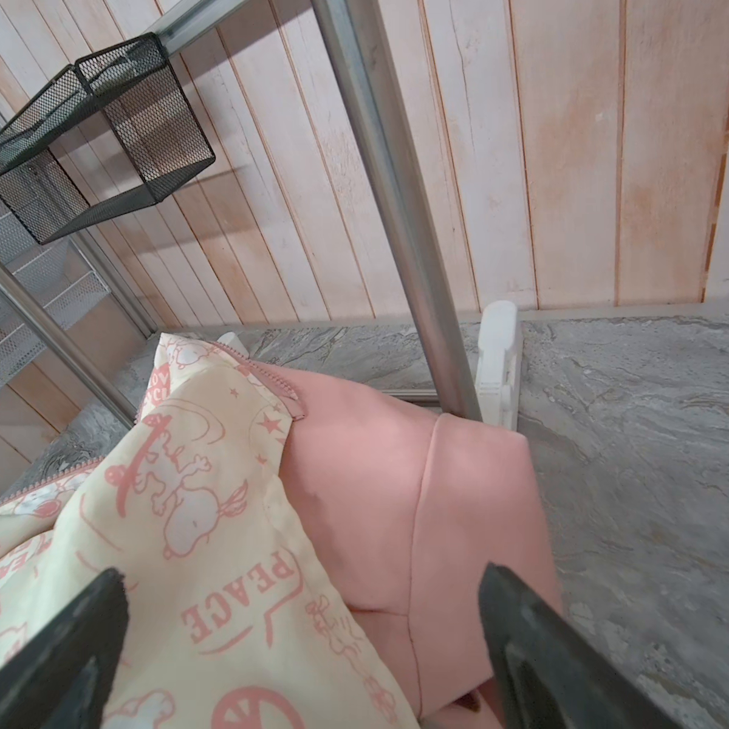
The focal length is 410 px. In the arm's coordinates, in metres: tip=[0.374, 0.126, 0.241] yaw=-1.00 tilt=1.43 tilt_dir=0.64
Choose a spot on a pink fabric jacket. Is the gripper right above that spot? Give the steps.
Pink fabric jacket: at (410, 487)
Spot straight below the gripper: below the image
Gap right in the image ~ 0.018 m
Gap up in the image ~ 0.075 m
Image right, in the arm's axes = (cos(yaw), sin(yaw)) = (cos(-1.00), sin(-1.00)) = (0.540, -0.841)
Image up, in the arm's axes = (-sin(yaw), cos(yaw)) = (0.841, 0.540)
Move = gap right * image right + gap up * image up = 0.018 * (0.540, -0.841) + 0.075 * (0.841, 0.540) = (0.073, 0.025) m
Goal = tip + move = (0.374, 0.126) + (0.073, 0.025) = (0.447, 0.151) m
Length of the move = sqrt(0.073**2 + 0.025**2) = 0.077 m
Lined up (within 0.02 m)? 0.077 >= 0.02, so no
